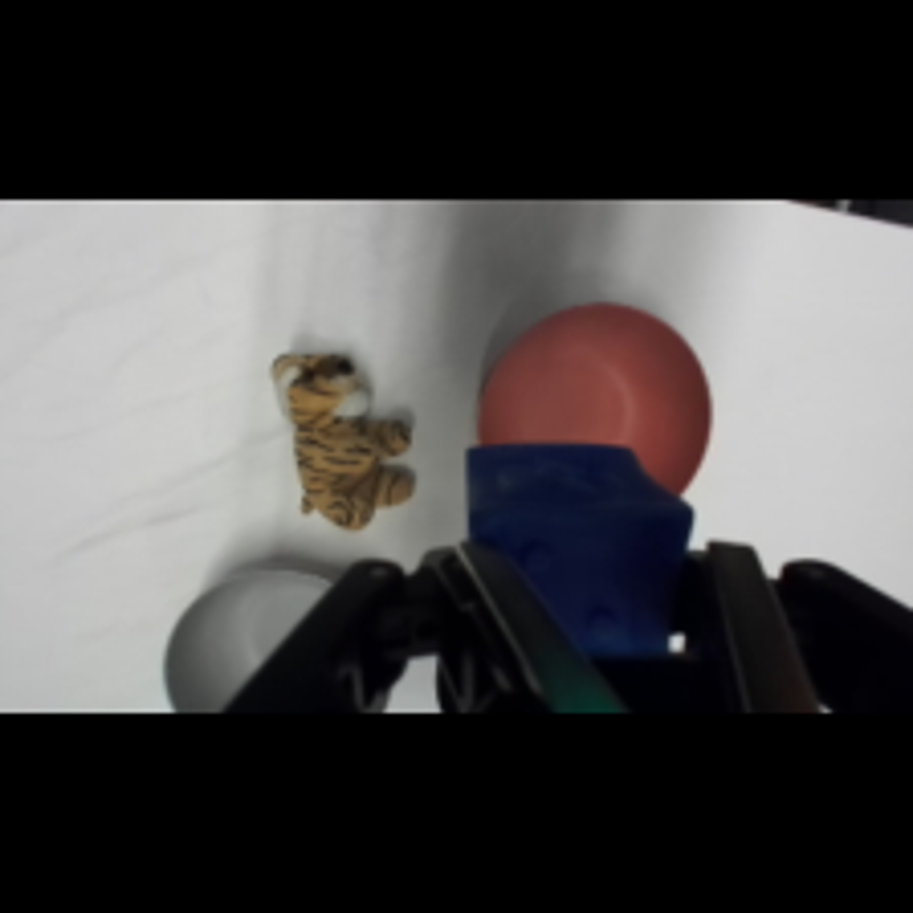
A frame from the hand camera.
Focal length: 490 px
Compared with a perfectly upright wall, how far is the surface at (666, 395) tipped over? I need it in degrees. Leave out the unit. 33
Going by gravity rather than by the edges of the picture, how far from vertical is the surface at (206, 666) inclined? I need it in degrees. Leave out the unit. 34
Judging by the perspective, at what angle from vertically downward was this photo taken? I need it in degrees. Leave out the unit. 10
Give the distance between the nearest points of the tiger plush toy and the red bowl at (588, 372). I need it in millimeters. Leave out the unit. 57
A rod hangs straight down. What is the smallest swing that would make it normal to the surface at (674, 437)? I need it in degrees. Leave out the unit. 57
